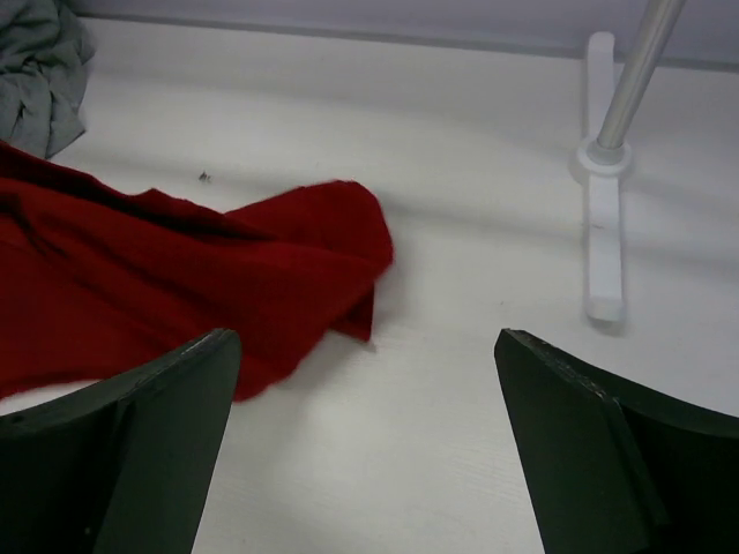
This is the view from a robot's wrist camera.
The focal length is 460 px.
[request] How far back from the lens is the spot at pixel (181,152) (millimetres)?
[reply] 579 mm
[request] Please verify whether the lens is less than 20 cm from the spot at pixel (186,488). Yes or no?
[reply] yes
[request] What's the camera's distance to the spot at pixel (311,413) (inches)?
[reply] 16.8 in
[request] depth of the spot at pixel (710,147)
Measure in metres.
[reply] 0.495 m
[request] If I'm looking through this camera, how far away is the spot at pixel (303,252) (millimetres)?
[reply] 427 mm
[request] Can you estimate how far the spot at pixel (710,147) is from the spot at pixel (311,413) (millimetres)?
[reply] 514 mm
